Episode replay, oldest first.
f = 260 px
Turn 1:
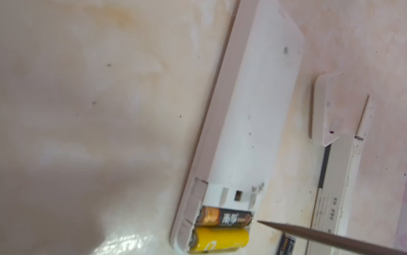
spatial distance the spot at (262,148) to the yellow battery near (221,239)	4.9 centimeters
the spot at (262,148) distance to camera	14.4 centimeters
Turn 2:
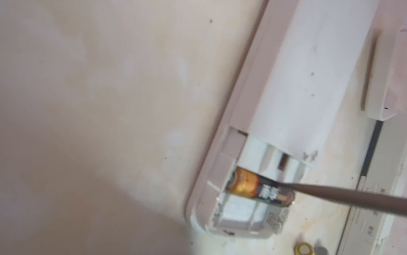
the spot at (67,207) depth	6.5 centimeters
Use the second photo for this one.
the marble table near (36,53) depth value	5.4 centimeters
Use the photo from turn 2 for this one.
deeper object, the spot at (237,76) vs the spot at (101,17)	The spot at (237,76)
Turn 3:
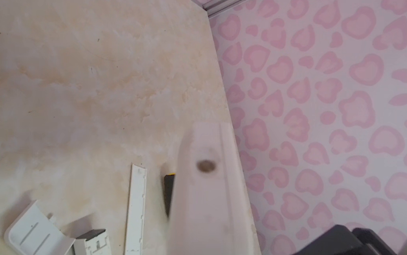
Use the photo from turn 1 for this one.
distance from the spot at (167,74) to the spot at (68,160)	5.1 centimeters
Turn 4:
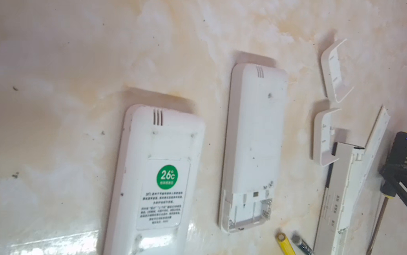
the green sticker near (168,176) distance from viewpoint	16.8 centimeters
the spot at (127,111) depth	16.0 centimeters
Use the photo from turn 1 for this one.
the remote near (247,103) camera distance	12.8 centimeters
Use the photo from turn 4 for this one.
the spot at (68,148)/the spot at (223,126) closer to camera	The spot at (68,148)
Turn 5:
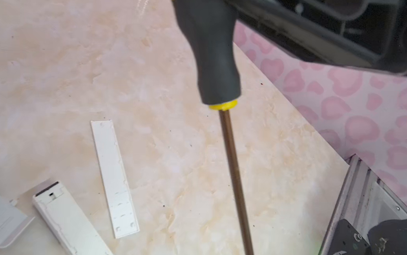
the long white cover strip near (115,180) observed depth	33.3 centimeters
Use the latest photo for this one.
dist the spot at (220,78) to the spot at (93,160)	28.5 centimeters
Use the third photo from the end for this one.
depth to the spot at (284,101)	74.6 centimeters
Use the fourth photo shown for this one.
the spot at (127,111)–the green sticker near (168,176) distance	4.6 centimeters
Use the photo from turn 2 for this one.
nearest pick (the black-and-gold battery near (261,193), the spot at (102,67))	The spot at (102,67)
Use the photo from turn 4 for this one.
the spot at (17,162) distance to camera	13.3 centimeters
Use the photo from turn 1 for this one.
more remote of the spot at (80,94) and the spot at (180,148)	The spot at (180,148)
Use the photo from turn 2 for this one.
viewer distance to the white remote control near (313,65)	9.1 centimeters
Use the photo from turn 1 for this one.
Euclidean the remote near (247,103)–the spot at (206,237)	6.4 centimeters
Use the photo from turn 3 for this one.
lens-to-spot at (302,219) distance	74.7 centimeters
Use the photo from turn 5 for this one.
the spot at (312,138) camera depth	59.9 centimeters
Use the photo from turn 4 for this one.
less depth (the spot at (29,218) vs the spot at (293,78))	The spot at (29,218)
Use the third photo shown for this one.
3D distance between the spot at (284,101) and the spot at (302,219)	31.6 centimeters
